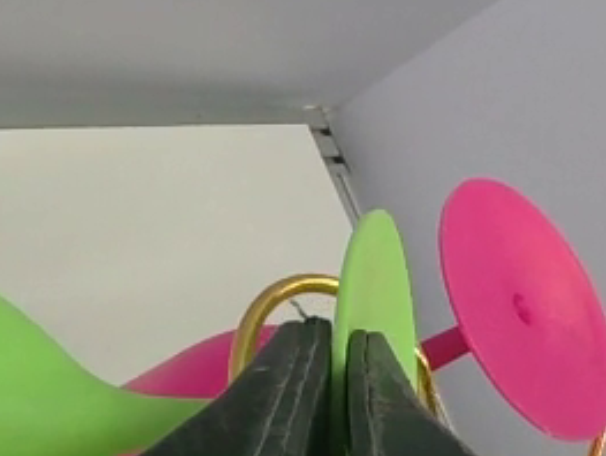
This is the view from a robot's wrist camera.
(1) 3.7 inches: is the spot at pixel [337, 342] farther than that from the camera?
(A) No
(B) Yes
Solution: B
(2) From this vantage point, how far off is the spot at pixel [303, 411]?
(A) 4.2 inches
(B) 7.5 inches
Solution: A
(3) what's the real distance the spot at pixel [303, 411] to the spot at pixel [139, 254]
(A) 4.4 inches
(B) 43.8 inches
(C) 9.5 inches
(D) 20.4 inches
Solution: D
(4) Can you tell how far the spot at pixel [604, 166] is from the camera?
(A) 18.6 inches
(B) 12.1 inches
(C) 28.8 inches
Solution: C
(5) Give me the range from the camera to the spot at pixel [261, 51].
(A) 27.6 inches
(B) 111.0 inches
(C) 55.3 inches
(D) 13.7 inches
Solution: A
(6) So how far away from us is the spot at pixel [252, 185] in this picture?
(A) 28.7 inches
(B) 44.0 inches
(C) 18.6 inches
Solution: A
